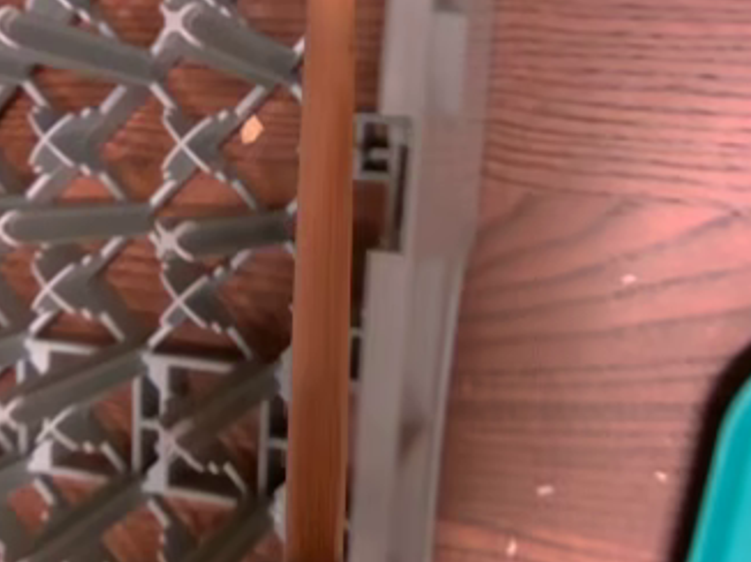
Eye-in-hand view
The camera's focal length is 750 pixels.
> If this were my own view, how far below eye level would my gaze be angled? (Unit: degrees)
About 77°
